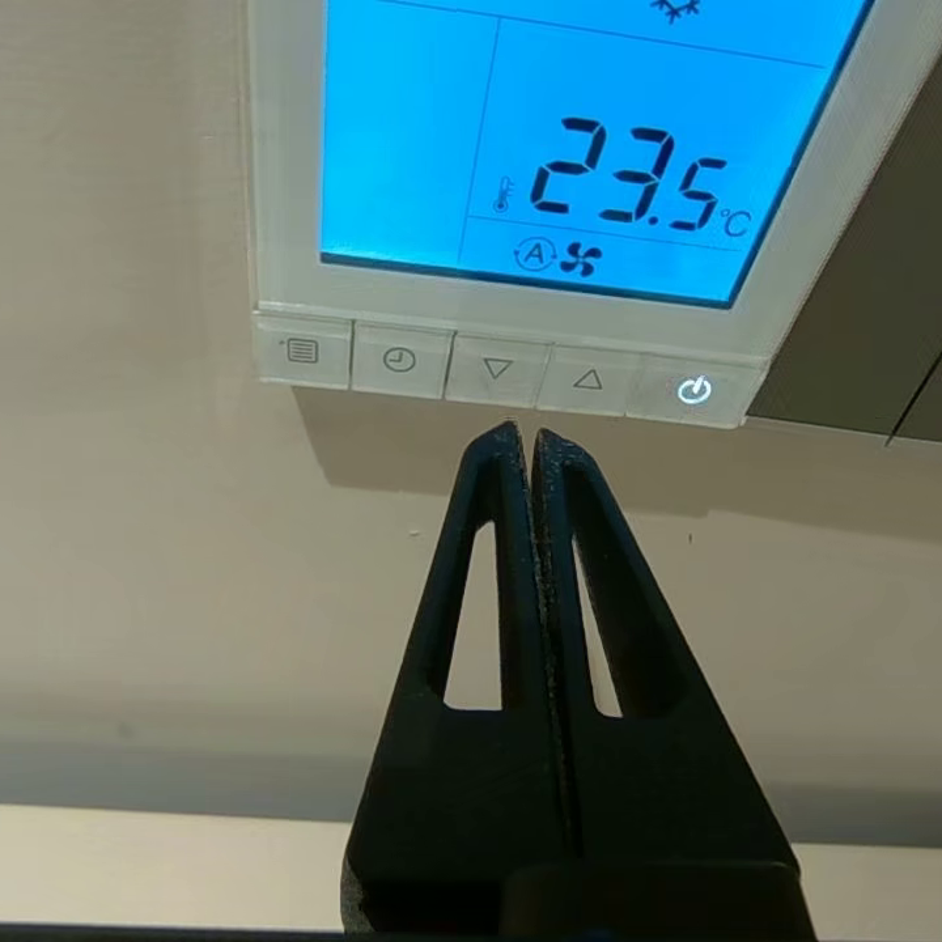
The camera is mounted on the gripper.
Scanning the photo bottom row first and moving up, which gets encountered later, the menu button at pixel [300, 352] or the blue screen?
the blue screen
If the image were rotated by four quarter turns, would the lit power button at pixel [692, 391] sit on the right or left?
right
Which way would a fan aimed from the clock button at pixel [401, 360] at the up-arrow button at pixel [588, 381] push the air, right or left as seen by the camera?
right
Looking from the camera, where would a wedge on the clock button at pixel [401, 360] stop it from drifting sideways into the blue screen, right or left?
right
